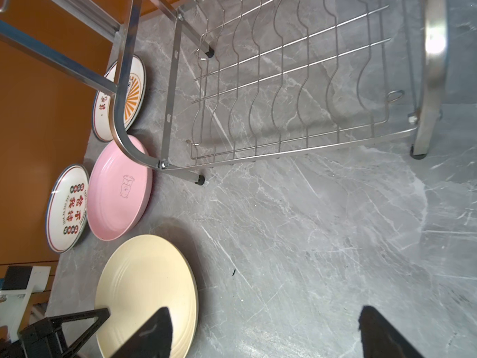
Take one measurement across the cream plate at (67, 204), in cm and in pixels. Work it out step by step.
True size: about 19.3 cm
Edges: (64, 251), (68, 166)
Apparent size = sqrt((68 - 64)^2 + (251 - 166)^2) = 85 px
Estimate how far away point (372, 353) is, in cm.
8.4
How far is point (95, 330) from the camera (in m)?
0.36
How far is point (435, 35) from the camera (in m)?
0.13
